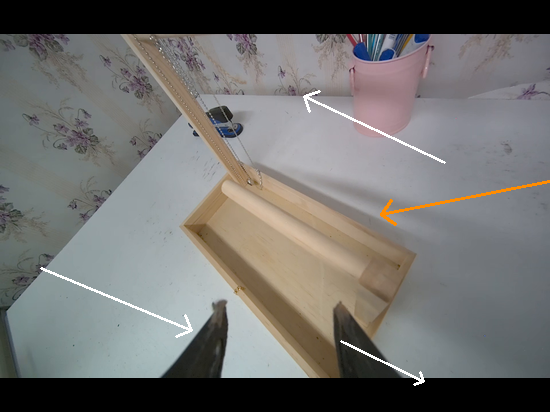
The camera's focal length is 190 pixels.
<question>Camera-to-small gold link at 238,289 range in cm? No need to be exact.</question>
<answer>24</answer>
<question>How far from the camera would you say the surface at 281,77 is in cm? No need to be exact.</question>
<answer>48</answer>
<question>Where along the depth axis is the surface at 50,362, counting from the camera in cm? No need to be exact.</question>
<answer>32</answer>
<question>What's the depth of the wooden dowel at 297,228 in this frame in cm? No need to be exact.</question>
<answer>13</answer>
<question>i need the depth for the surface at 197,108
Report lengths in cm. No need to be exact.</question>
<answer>25</answer>
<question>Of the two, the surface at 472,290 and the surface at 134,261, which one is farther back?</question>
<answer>surface at 134,261</answer>
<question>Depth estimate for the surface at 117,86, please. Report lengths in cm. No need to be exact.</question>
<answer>55</answer>
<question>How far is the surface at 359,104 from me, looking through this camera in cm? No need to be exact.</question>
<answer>31</answer>
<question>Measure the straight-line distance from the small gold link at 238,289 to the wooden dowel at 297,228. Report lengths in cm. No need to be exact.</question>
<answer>15</answer>
